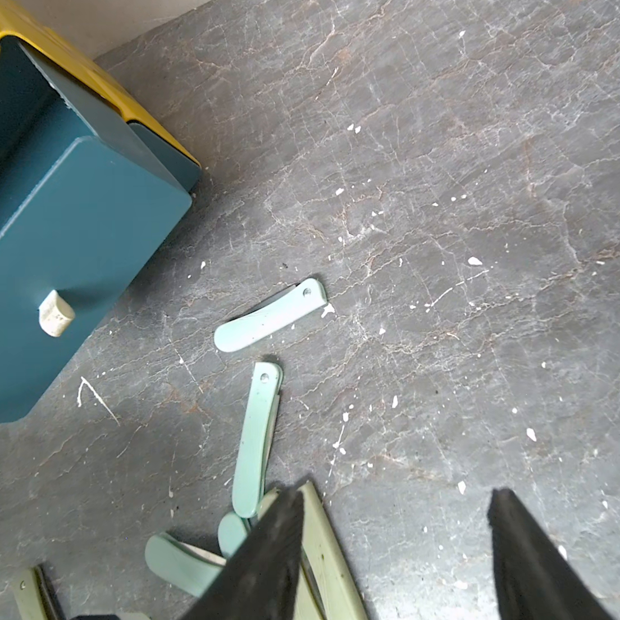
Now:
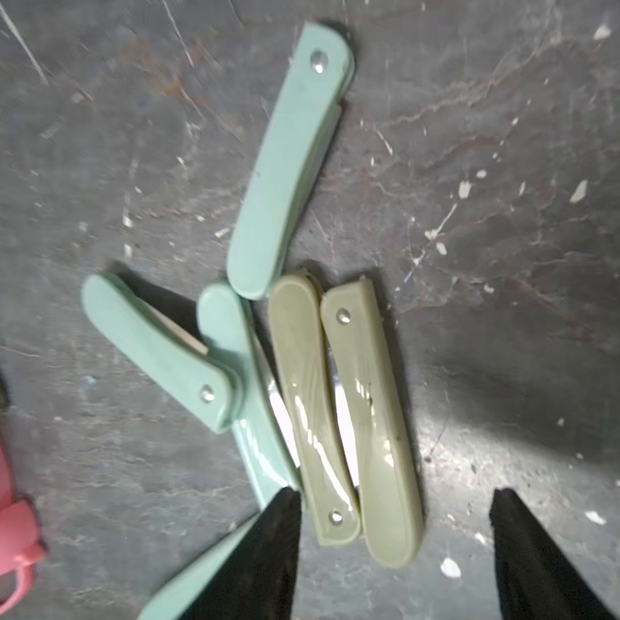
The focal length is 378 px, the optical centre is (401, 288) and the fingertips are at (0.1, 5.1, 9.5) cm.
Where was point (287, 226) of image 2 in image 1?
[263, 465]
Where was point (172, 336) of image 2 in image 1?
[204, 560]
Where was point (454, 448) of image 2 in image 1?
[378, 572]
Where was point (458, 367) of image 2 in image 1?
[367, 517]
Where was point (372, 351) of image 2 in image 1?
[319, 524]
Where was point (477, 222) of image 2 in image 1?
[355, 431]
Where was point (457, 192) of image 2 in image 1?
[342, 419]
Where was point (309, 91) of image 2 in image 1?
[262, 393]
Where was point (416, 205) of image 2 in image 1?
[326, 432]
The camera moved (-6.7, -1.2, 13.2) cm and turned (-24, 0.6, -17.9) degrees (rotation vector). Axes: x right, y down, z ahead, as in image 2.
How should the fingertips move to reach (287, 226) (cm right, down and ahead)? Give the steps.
In image 1: (263, 465)
Lens distortion: small, but non-square pixels can throw off triangulation
Depth by eye ≈ 14.1 cm
Right of the camera = (x - centre x) * depth / focal length = (287 - 401) * 14.1 / 378 = -4.3 cm
Down from the camera = (y - centre y) * depth / focal length = (226 - 288) * 14.1 / 378 = -2.3 cm
From the fingertips = (right, down, depth) - fingertips = (-4.3, -2.3, 14.1) - (0.1, 5.1, 9.5) = (-4.4, -7.4, 4.6) cm
Would the fingertips close on that exact spot? no
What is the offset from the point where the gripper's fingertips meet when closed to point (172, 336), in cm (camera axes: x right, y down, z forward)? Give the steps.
In image 1: (204, 560)
Lens distortion: small, but non-square pixels can throw off triangulation
Depth by eye ≈ 15.8 cm
Right of the camera = (x - centre x) * depth / focal length = (172 - 401) * 15.8 / 378 = -9.6 cm
Down from the camera = (y - centre y) * depth / focal length = (336 - 288) * 15.8 / 378 = 2.0 cm
From the fingertips = (right, down, depth) - fingertips = (-9.6, 2.0, 15.8) - (0.1, 5.1, 9.5) = (-9.7, -3.1, 6.3) cm
Would the fingertips close on that exact spot? no
